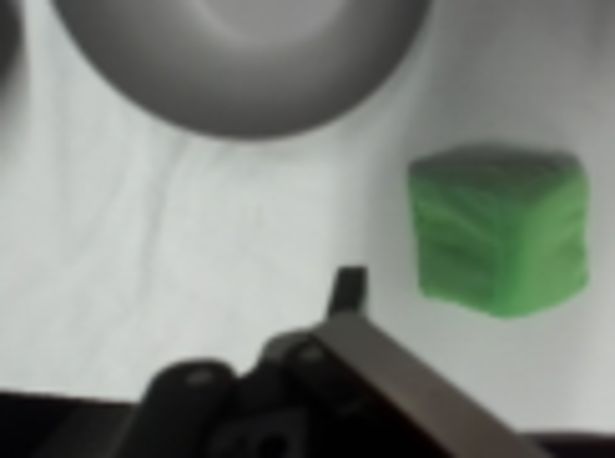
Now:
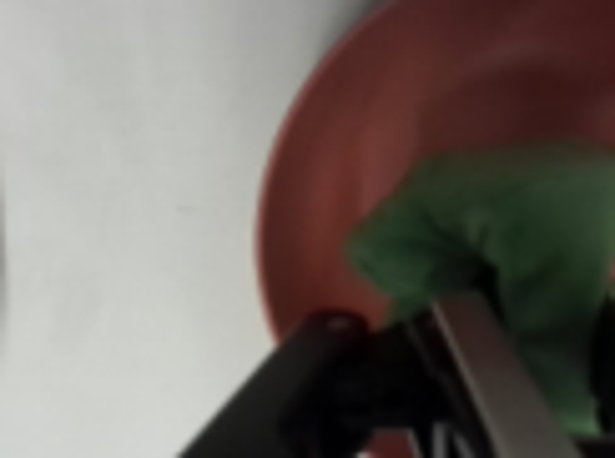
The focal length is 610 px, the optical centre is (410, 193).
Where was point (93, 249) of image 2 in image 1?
out of view
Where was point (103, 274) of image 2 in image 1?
[500, 4]
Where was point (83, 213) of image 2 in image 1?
out of view
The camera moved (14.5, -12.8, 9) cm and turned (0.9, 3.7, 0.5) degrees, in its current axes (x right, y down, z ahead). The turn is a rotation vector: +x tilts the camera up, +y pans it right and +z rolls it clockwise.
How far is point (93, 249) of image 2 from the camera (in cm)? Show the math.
In image 1: out of view, so can't triangulate
Estimated depth: about 23.4 cm
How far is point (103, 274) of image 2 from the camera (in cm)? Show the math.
In image 1: (500, 4)
Lens distortion: small
Corrected for the turn = (500, 4) rotated by (-0.9, -3.7, -0.5) degrees = (458, 15)
Disparity in x = 458 - 103 = 355 px
Pixels from centre = 458 - 410 = 48 px
Depth = (focal length * move right - pixels from centre * move ahead) / disparity = (610 * 14.5 - 48 * 9) / 355 = (8845 - 432) / 355 = 8413 / 355 = 23.7 cm
